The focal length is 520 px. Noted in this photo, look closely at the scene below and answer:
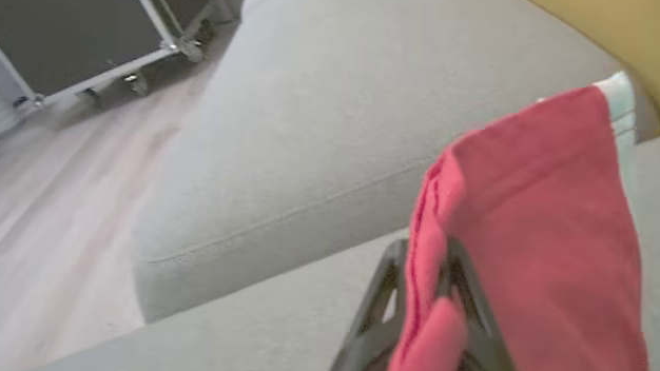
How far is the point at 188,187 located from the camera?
58.5cm

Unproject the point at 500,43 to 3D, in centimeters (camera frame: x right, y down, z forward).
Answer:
(19.2, -16.1, 57.6)

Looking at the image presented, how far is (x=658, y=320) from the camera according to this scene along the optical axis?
19.8 centimetres

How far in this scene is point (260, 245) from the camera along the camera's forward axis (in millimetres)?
503

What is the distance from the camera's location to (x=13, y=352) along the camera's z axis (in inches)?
46.87

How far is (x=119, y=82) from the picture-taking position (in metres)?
2.991

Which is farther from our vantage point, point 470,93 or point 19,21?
point 19,21

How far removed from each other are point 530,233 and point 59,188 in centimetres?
209.2

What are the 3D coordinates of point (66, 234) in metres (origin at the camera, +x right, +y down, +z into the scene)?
(-0.735, 0.143, 1.602)

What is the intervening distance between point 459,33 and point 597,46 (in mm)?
170

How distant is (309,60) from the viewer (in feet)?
2.415

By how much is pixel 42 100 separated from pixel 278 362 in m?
2.693

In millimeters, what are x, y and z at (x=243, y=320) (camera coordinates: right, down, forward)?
(-52, 83, 328)

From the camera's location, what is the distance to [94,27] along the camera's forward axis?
2.448 meters

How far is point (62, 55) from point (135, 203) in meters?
1.269

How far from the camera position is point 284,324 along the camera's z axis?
1.000 feet

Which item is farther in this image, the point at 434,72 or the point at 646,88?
the point at 434,72

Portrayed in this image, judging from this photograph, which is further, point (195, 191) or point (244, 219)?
point (195, 191)

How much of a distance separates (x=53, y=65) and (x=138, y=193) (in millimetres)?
1233

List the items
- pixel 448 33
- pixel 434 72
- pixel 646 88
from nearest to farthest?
pixel 646 88
pixel 434 72
pixel 448 33

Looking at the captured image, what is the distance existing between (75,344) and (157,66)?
2.080 m

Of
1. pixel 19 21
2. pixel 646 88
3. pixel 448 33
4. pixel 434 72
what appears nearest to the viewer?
pixel 646 88

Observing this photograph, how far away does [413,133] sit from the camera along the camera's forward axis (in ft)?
1.619
